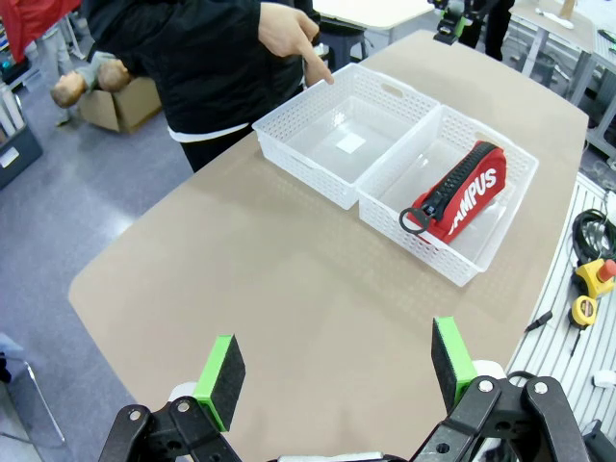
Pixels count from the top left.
Prompt: If I'm looking through this camera, how far away is pixel (567, 443)?
A: 4.0 centimeters
B: 5.6 centimeters
Response: B

Prompt: What distance is pixel (89, 120) from the camera at?
A: 332.5 centimeters
B: 218.1 centimeters
C: 143.1 centimeters
Response: B

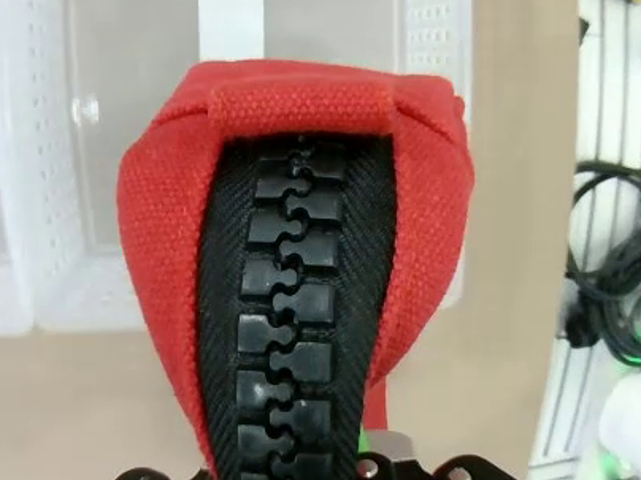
Prompt: If I'm looking through this camera, how far away is pixel (146, 216)?
A: 8.4 centimeters
B: 14.1 centimeters
Response: A

Prompt: What distance is pixel (49, 316) from the camera at?
A: 13.1 centimeters
B: 26.1 centimeters
Response: B

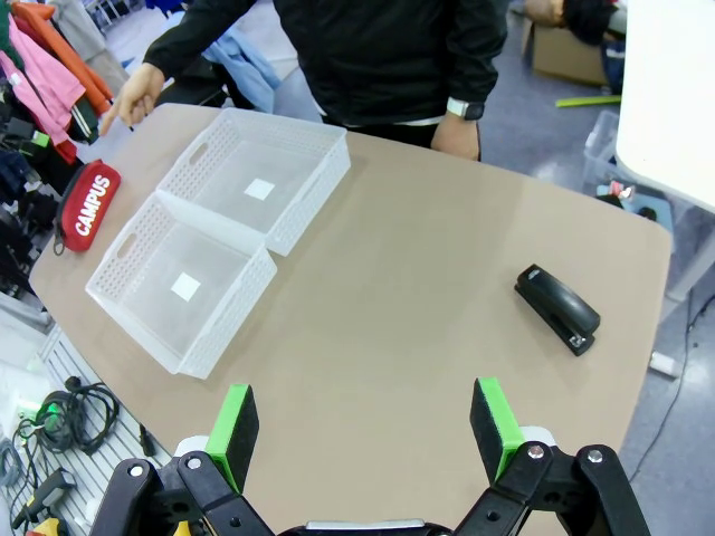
Prompt: If I'm looking through this camera, how far away is pixel (49, 40)?
A: 127.7 centimeters
B: 62.2 centimeters
C: 262.5 centimeters
D: 539.5 centimeters
Response: A

Prompt: What distance is pixel (545, 125) from the camera at?
A: 178.8 centimeters
B: 266.0 centimeters
C: 120.1 centimeters
Response: A

